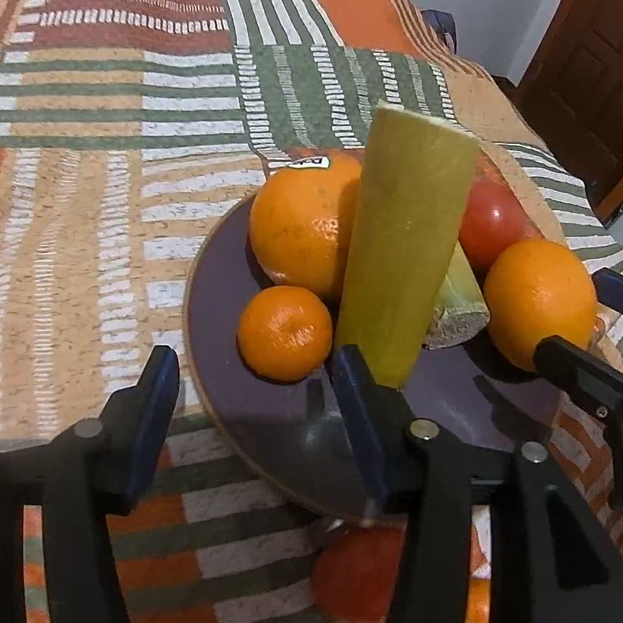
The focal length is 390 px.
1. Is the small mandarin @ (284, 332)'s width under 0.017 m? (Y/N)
N
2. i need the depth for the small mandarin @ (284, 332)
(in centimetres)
Approximately 14.0 cm
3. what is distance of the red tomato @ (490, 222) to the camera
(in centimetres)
Approximately 17.0 cm
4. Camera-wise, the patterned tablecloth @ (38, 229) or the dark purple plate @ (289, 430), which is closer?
The dark purple plate
